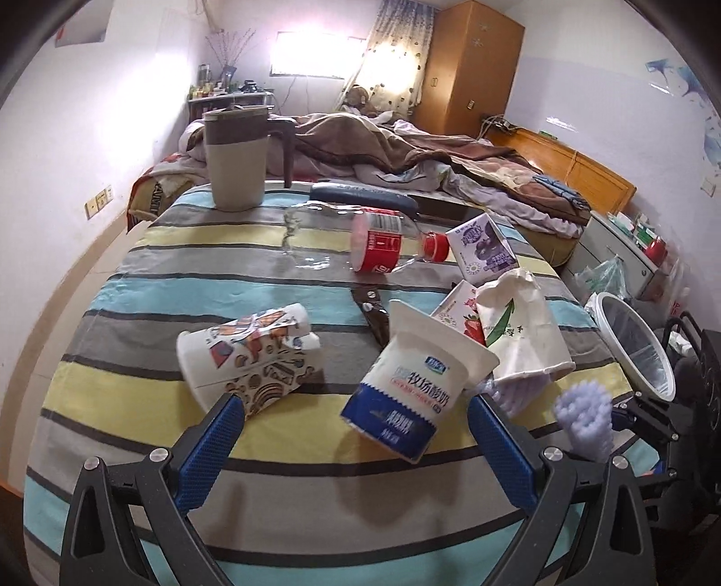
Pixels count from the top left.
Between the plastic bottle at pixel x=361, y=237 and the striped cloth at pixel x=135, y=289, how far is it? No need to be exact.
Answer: about 21 cm
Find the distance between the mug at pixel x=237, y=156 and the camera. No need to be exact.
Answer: about 27 cm
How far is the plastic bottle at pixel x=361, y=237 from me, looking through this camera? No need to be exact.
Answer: about 23 cm
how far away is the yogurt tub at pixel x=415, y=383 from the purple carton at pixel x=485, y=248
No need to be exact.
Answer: about 17 cm
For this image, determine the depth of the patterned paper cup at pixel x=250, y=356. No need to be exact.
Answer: about 14 cm
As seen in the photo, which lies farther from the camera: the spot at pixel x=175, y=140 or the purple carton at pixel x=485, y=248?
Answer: the spot at pixel x=175, y=140
